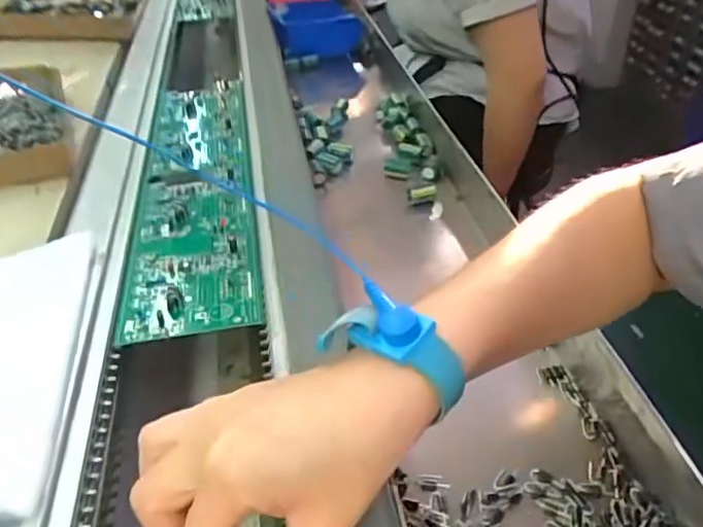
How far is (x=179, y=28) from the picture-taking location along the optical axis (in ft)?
3.070

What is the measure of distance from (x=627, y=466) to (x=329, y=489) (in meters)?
0.218

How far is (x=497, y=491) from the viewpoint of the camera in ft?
1.146

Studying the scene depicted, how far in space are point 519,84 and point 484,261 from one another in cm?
80.0

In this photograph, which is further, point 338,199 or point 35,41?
point 35,41

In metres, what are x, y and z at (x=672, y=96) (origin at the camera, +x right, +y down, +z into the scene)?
(1.197, -0.624, 2.237)

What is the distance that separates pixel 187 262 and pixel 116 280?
5.0 cm

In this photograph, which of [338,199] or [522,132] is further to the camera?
[522,132]

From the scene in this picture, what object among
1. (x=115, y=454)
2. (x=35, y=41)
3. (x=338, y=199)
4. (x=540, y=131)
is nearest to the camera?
(x=115, y=454)

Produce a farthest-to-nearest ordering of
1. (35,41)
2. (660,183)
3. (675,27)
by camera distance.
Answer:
(675,27), (35,41), (660,183)

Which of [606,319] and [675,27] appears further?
[675,27]

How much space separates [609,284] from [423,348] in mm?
137

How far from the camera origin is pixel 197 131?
0.602 metres

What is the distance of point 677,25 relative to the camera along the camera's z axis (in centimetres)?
205.9

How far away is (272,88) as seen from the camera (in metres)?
0.653

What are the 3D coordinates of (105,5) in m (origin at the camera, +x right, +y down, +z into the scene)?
(-0.394, -0.414, 0.962)

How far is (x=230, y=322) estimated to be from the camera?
1.294ft

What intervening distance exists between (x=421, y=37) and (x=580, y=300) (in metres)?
0.802

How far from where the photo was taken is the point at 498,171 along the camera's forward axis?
1.221 metres

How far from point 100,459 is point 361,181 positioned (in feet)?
1.362

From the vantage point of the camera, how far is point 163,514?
236 mm

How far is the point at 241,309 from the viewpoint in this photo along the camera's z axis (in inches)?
15.85

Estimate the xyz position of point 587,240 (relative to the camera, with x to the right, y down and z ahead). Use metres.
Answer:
(0.125, -0.012, 0.317)
